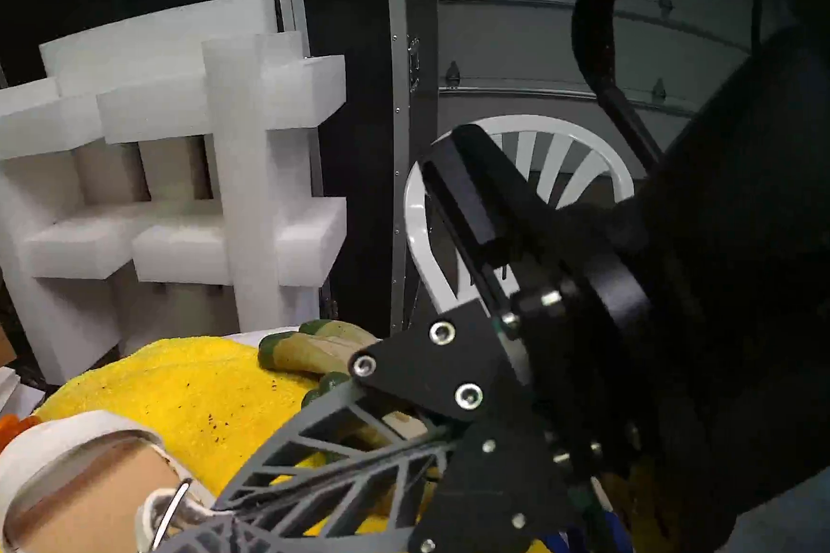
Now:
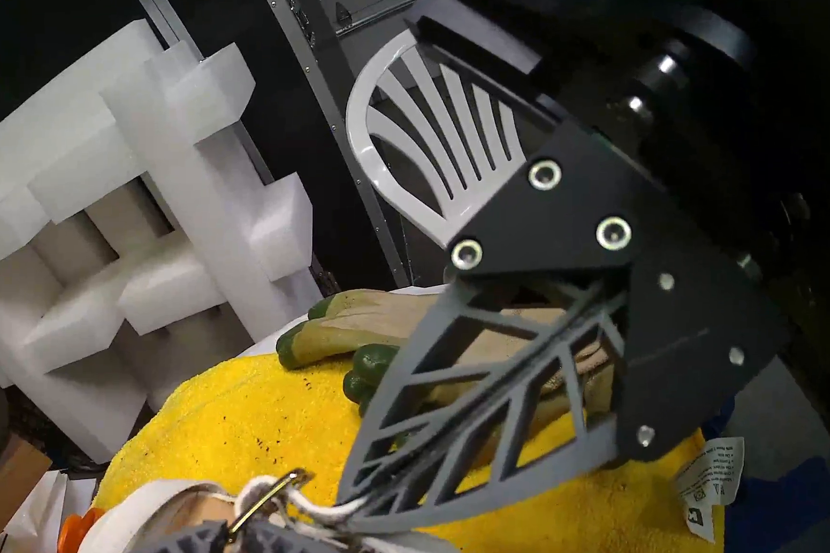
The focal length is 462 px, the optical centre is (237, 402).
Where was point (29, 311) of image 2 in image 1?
[45, 213]
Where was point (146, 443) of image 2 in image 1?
[107, 378]
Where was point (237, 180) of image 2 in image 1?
[289, 180]
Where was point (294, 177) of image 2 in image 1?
[342, 201]
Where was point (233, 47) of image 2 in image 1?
[341, 59]
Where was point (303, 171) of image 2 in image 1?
[352, 200]
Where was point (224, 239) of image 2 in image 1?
[254, 228]
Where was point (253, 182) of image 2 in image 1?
[303, 188]
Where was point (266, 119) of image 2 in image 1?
[341, 139]
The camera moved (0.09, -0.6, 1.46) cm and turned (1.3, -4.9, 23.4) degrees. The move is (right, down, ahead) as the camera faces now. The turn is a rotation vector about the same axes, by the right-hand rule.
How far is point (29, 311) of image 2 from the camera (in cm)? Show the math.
In image 1: (45, 213)
Lens distortion: small
With the camera's turn undone = (45, 213) rotated by (-1.3, 4.9, -23.4) degrees = (36, 311)
Shift in x = 36 − 29 = 7 px, too small to triangulate
Depth by eye ≈ 104.5 cm
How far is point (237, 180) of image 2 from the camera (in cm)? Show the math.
In image 1: (289, 180)
Lens distortion: small
With the camera's turn undone = (289, 180) rotated by (-1.3, 4.9, -23.4) degrees = (237, 181)
Shift in y = 181 − 180 = 1 px, too small to triangulate
Depth by eye ≈ 78.5 cm
